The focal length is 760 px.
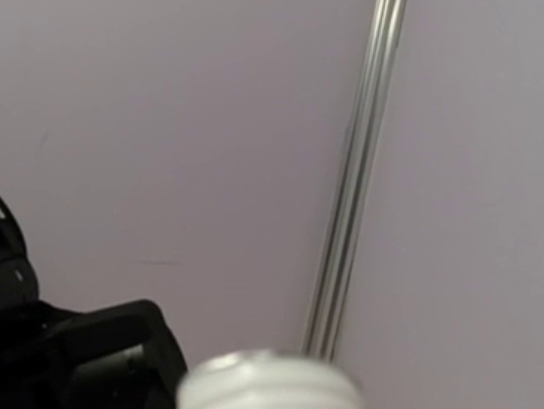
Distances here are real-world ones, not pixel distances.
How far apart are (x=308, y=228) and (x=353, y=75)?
214mm

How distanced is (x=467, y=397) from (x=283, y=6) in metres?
0.516

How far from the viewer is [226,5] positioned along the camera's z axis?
0.888m

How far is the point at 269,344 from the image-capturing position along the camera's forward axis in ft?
3.311

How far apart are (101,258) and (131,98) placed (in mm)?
186

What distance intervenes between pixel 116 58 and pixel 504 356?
0.533m

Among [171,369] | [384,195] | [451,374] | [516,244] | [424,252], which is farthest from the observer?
[384,195]

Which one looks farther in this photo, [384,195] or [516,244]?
[384,195]

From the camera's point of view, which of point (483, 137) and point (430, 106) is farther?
point (430, 106)

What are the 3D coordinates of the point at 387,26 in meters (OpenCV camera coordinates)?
(0.155, -0.239, 0.996)

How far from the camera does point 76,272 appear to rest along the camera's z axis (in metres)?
0.849

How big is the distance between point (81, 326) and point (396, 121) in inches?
26.49

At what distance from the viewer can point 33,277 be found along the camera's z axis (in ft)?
1.415

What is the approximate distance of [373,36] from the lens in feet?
3.285

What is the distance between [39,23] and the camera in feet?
2.550

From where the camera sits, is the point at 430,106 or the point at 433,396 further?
the point at 430,106

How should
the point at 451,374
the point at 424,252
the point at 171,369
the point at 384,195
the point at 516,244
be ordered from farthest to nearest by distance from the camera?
the point at 384,195
the point at 424,252
the point at 451,374
the point at 516,244
the point at 171,369

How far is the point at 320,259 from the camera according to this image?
103.0cm

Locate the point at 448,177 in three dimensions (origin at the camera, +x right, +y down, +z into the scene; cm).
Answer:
(21.0, -3.1, 89.2)

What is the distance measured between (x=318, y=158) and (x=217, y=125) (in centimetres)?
15.9

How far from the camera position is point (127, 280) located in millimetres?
885

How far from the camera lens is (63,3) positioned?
78.7cm

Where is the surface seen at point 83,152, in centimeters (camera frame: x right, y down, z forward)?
(-21.0, -5.8, 83.0)
